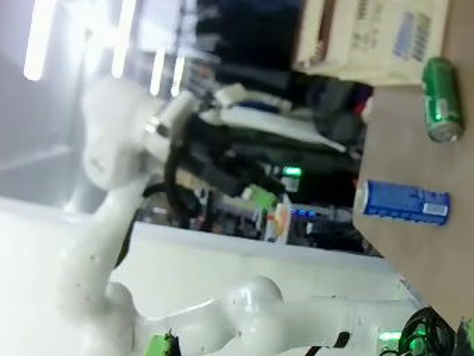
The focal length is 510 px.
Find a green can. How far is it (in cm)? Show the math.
Location: (445, 124)
Endpoints: (424, 101), (459, 98)
Size in pixels = √((459 - 424)² + (101 - 98)²) = 35 px
Real size ≈ 5.1 cm
Depth = focal length · real size / size in pixels = 510 · 5.1 / 35 = 74.3 cm
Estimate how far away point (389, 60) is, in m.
0.803
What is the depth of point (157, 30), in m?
3.763
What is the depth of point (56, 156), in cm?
336.6
